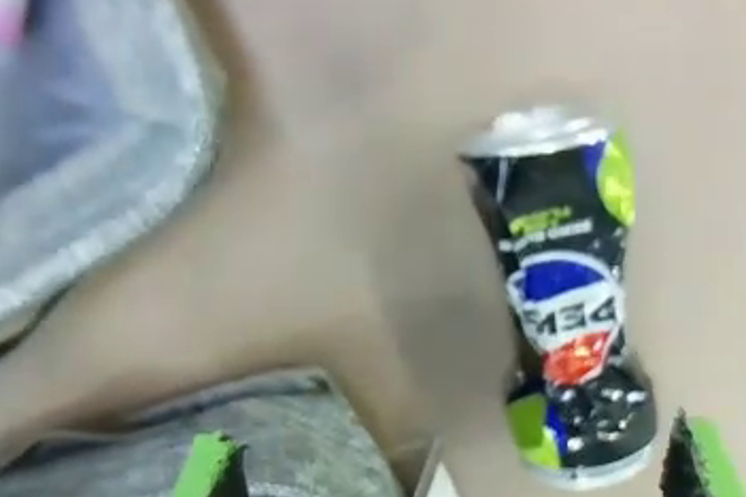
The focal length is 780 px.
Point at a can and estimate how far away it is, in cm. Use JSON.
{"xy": [551, 177], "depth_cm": 24.0}
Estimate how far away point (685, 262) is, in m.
0.310
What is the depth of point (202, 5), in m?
0.261
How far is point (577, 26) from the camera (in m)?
0.279
